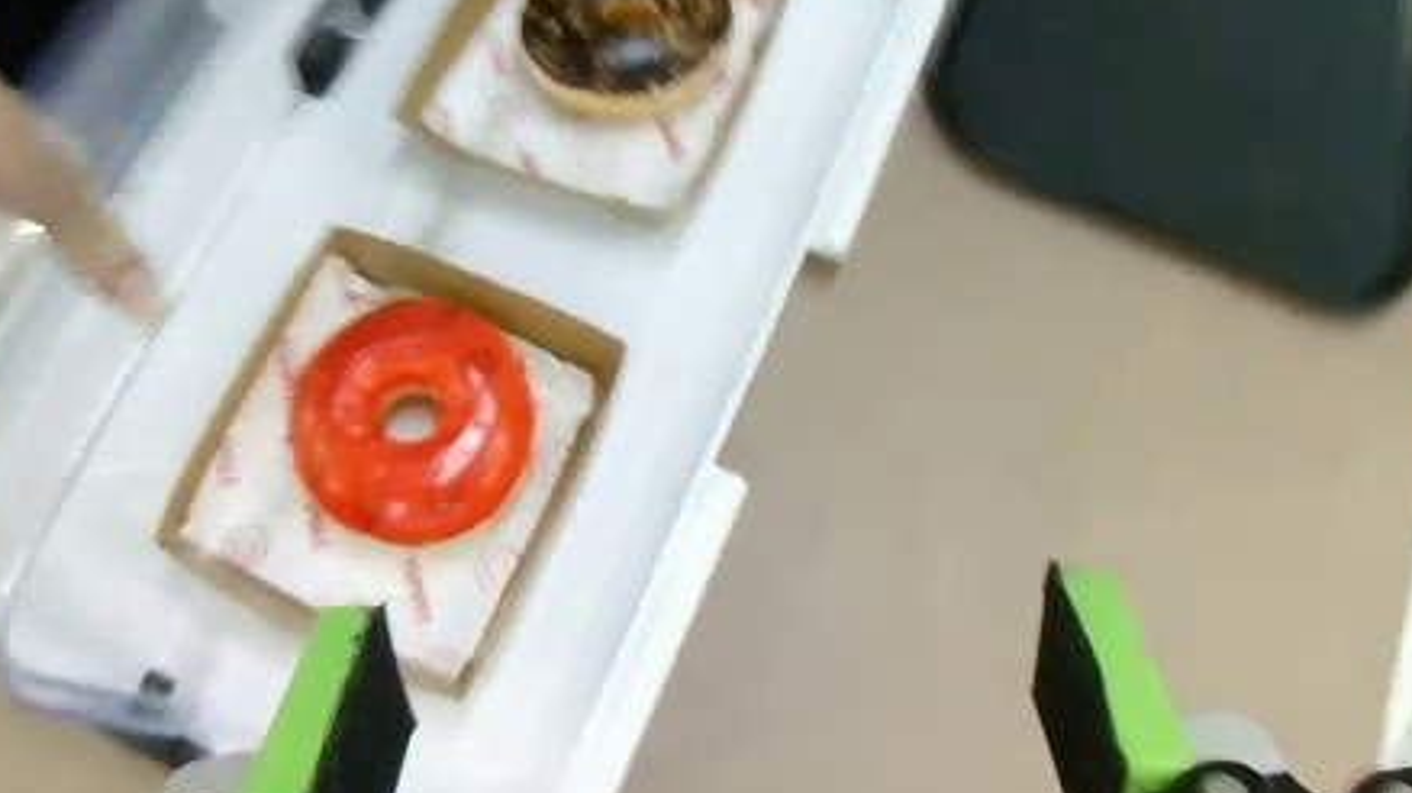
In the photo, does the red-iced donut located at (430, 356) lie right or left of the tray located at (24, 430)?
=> Right
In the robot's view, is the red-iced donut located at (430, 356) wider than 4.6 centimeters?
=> Yep
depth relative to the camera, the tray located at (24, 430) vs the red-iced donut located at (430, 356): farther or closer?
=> Closer
